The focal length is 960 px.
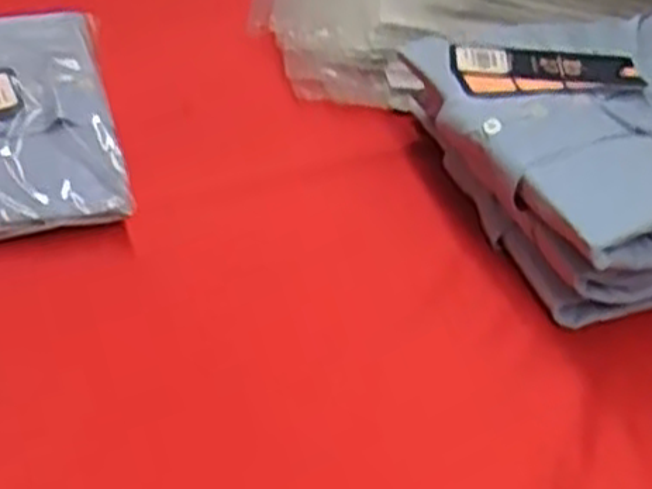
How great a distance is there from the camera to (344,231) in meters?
0.61

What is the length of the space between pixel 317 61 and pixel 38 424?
34.7 cm

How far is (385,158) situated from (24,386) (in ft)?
0.95

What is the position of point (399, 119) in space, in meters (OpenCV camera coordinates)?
(0.054, -0.092, 0.715)

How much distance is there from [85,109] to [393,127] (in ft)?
0.72

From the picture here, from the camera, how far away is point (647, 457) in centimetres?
50.8

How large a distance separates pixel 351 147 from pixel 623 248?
225 mm

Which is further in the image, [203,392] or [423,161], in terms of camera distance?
[423,161]

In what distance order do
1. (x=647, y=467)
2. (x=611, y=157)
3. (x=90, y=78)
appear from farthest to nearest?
1. (x=90, y=78)
2. (x=611, y=157)
3. (x=647, y=467)

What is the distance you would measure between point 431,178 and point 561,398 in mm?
196

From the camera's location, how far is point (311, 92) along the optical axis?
71.6 centimetres

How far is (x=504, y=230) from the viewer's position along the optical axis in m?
0.62

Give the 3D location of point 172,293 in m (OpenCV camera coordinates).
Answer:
(-0.089, 0.029, 0.559)

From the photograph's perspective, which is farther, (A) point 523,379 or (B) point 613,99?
(B) point 613,99

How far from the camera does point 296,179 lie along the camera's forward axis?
645 mm

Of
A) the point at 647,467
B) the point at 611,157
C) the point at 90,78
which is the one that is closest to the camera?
the point at 647,467

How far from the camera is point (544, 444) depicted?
49.3cm

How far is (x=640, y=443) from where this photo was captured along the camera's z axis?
1.685 ft

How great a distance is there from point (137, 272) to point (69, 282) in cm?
3.9

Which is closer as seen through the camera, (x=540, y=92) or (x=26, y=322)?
(x=26, y=322)

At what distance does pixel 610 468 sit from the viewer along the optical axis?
1.623 ft

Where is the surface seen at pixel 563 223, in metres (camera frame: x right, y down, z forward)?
(0.131, -0.012, 0.528)

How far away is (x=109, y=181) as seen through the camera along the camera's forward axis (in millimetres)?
582
